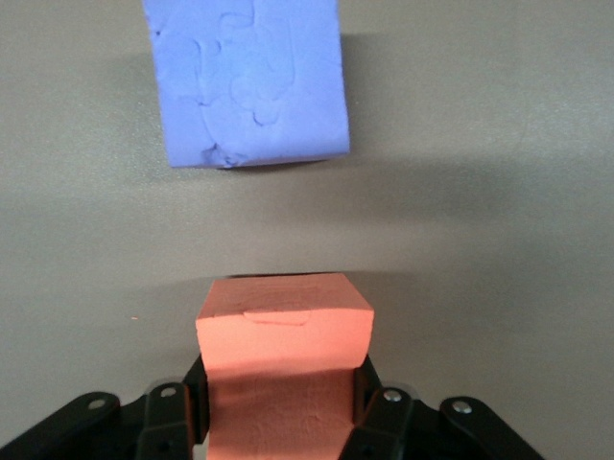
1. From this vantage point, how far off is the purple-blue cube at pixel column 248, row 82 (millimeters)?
119 mm
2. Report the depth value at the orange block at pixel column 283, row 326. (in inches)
5.2 in
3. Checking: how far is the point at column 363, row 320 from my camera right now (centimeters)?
13.3 cm
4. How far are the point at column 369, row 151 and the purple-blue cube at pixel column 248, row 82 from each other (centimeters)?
7.9 cm
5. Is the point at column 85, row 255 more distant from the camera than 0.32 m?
no
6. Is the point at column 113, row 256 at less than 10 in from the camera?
yes
